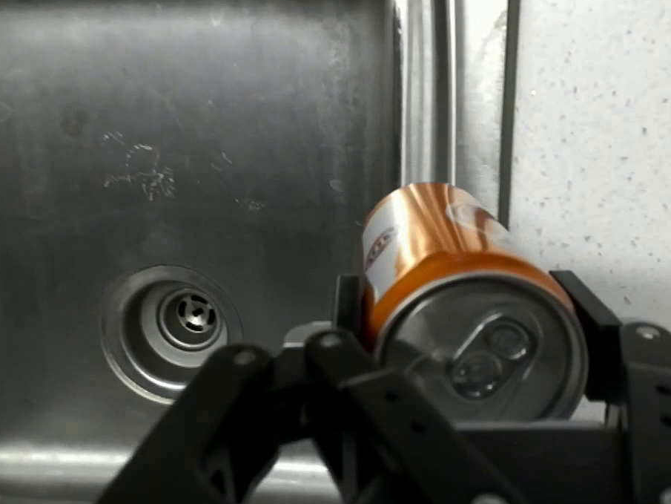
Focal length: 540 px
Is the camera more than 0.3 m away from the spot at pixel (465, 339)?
No
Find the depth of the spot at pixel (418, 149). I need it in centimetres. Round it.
26 cm
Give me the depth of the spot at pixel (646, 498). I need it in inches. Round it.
3 in
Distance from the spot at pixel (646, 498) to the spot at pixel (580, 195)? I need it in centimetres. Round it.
21 cm
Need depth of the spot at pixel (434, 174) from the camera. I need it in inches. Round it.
10 in
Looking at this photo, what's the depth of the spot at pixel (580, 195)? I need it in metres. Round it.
0.25 m
